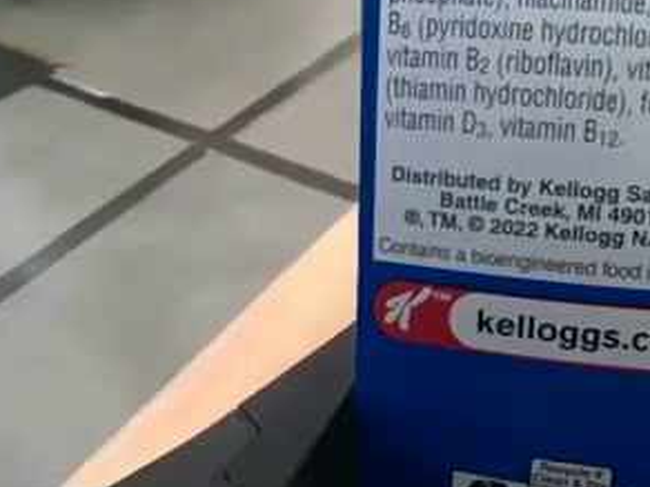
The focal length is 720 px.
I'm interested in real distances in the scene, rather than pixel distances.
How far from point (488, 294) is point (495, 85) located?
0.069 feet

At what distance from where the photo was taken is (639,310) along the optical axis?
0.07 metres

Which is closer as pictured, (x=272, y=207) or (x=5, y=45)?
(x=272, y=207)

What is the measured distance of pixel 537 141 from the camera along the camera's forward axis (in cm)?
6.7

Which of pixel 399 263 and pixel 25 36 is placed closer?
pixel 399 263

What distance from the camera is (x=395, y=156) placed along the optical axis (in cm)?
7.2

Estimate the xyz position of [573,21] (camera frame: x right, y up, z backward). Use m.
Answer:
(0.023, 0.021, -0.064)

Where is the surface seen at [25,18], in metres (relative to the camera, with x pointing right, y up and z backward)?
(-1.181, 0.905, -3.096)

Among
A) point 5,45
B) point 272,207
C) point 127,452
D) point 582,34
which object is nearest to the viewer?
point 582,34

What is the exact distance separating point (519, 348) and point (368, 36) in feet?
0.11

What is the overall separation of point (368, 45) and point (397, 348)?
31mm

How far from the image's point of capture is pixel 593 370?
0.233ft

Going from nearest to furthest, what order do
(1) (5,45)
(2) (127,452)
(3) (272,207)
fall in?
1. (2) (127,452)
2. (3) (272,207)
3. (1) (5,45)

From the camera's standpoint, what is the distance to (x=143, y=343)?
166.9 centimetres

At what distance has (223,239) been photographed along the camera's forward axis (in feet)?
6.27

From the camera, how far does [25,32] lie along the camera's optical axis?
9.850 ft

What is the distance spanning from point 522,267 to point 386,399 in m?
0.02

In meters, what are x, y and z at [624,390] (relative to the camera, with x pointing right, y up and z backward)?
(0.031, -0.015, -0.071)

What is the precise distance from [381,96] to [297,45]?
2767 mm

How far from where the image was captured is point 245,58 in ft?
8.82

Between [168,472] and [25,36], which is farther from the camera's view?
[25,36]

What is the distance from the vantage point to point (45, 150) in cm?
232.9

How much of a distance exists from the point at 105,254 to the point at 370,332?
1916mm
